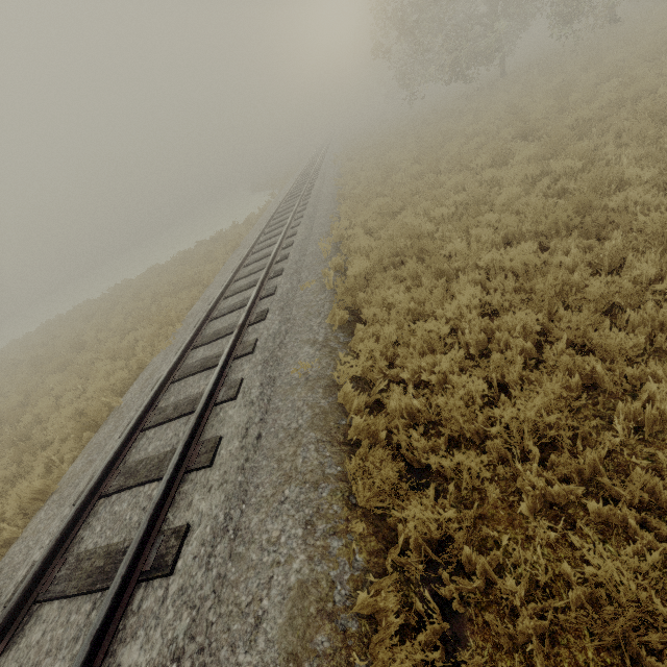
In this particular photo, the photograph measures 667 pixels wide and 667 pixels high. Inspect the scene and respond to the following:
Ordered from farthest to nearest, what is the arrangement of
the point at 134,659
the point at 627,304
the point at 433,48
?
the point at 433,48
the point at 627,304
the point at 134,659

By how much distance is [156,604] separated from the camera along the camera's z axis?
317cm

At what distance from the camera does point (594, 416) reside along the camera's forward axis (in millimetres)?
3471

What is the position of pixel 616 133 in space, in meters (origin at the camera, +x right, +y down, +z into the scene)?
(6.98, -4.92, 8.23)

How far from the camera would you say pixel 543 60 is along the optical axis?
19734mm

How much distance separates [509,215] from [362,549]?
6933 mm

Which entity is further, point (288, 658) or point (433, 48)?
point (433, 48)

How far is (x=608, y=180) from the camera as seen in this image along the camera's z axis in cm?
623

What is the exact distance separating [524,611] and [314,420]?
279 centimetres

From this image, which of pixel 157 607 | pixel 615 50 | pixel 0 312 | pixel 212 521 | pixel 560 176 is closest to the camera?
pixel 157 607

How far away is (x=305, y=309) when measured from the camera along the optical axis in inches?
288

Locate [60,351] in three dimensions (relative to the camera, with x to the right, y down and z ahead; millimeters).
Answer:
(-12775, 855, 15633)

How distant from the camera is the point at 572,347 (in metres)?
4.05

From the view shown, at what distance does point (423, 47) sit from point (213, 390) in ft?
84.7

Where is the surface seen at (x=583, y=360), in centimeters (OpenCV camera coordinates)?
(283, 30, 378)

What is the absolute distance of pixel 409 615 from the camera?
8.92 feet

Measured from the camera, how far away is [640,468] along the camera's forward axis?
8.86ft

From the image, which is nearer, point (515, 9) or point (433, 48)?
point (515, 9)

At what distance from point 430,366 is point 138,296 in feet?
54.4

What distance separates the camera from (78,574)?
12.5 ft

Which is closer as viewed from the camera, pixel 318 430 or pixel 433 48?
pixel 318 430

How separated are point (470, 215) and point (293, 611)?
8029 mm
